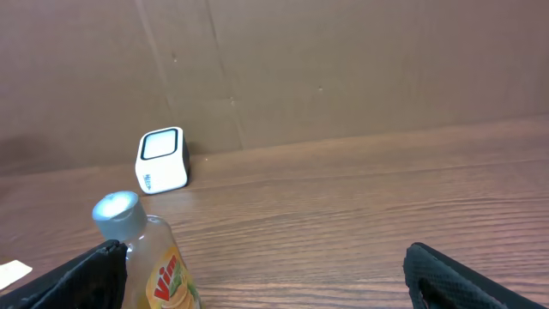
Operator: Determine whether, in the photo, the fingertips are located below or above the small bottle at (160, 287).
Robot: The fingertips appear above the small bottle at (160, 287) in the photo.
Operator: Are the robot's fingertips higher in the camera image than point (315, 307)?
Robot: Yes.
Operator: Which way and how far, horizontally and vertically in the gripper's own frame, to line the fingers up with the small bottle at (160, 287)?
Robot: Move the gripper 0.085 m to the left and 0.110 m down.
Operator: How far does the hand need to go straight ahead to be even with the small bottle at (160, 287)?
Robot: Approximately 0.077 m.
